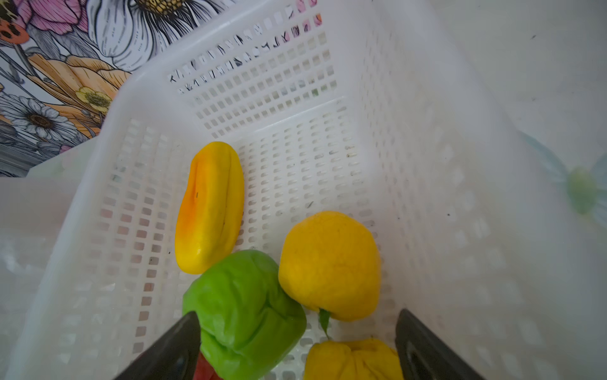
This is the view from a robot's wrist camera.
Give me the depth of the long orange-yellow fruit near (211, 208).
Roughly 18.7cm from the viewpoint.

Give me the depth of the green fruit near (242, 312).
Roughly 12.2cm from the viewpoint.

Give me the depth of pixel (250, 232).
Roughly 21.7cm from the viewpoint.

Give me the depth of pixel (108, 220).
Roughly 17.7cm from the viewpoint.

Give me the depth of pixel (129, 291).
Roughly 17.6cm from the viewpoint.

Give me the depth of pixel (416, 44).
Roughly 11.1cm from the viewpoint.

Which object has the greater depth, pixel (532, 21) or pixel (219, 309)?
That would be pixel (532, 21).

